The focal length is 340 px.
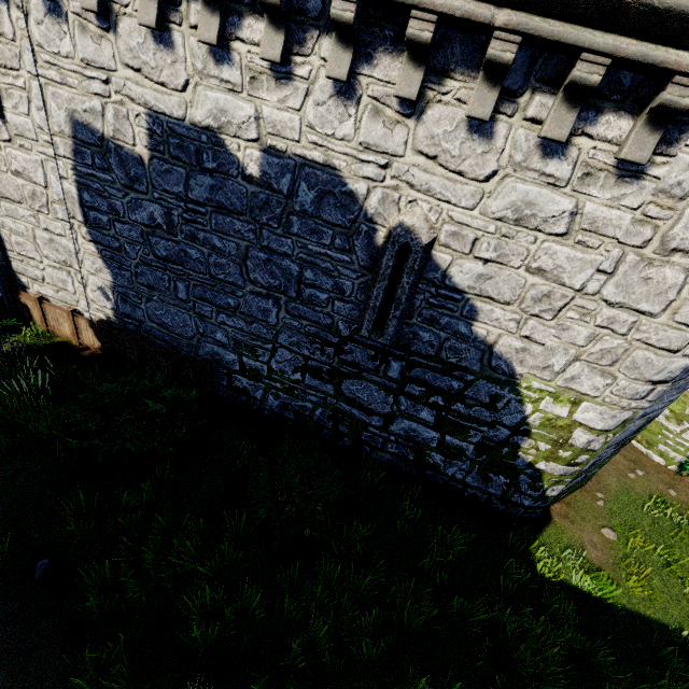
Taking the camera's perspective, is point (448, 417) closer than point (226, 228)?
No

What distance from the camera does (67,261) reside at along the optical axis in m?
8.19

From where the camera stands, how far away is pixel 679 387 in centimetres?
667

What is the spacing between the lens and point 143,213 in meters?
6.96

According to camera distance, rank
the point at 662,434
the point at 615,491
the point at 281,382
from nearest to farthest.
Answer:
the point at 281,382 < the point at 615,491 < the point at 662,434

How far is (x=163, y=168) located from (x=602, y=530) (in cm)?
1256

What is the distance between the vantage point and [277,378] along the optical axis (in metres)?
8.20

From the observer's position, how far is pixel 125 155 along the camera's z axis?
6.44m

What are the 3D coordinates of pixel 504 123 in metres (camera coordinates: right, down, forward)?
(2.15, -2.98, 4.64)

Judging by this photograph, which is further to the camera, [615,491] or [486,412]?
[615,491]

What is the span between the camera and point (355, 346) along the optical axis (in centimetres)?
711

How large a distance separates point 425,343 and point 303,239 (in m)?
3.02

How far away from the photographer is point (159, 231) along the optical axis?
7.07 m

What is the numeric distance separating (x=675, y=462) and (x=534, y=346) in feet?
30.4

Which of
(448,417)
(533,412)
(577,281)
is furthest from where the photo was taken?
(448,417)

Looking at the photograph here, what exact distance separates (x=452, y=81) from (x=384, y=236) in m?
2.21

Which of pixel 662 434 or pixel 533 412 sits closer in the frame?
pixel 533 412

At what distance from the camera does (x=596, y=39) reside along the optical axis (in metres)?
3.72

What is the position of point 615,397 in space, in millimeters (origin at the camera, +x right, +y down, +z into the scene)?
(4799, 944, 6105)

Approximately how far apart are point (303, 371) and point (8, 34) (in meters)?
7.89

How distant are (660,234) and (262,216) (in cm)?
612

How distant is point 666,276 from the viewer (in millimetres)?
4984

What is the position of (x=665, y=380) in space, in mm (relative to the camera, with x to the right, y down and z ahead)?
(5455, 612, 5848)
